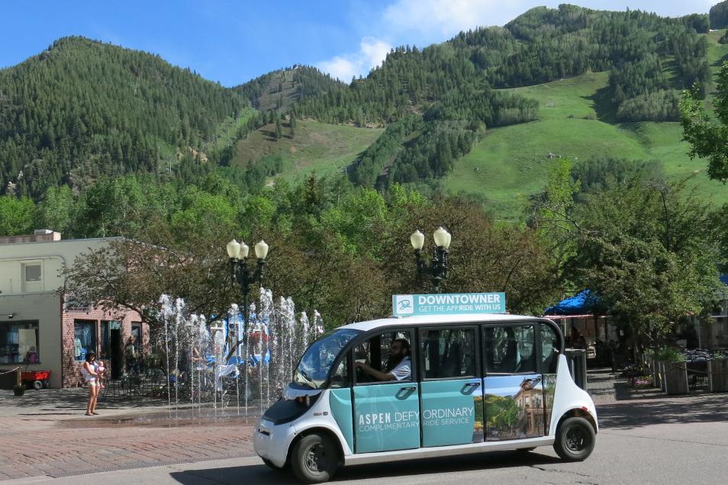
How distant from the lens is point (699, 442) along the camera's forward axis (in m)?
11.9

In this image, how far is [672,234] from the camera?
81.7ft

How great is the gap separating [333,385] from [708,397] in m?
13.5

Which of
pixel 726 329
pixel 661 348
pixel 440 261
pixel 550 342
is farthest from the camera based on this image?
pixel 726 329

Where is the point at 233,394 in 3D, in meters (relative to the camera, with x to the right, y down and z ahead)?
(-4.38, 5.09, 26.36)

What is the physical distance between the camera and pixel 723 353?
24.1m

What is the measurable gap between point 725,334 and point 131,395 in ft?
85.8

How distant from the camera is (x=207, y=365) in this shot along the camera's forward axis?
82.9ft

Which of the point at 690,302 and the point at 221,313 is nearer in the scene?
the point at 690,302

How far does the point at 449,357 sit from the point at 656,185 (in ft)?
64.9

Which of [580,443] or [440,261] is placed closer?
[580,443]

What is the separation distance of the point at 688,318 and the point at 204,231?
26.7 meters

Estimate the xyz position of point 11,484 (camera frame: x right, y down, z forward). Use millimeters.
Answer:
(-4507, 3094, 10062)

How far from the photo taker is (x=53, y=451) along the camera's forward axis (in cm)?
1288

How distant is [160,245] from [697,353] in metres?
18.6

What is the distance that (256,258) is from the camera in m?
28.8

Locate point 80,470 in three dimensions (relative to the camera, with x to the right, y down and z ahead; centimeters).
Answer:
(-395, 319, 1098)

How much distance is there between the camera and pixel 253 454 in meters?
12.2

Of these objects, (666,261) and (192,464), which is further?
(666,261)

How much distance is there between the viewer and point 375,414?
9.52 m

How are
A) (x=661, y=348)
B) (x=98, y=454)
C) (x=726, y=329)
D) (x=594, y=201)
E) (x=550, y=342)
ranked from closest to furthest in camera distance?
(x=550, y=342)
(x=98, y=454)
(x=661, y=348)
(x=594, y=201)
(x=726, y=329)

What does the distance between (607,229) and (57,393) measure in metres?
21.2

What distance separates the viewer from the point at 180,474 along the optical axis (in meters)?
10.3
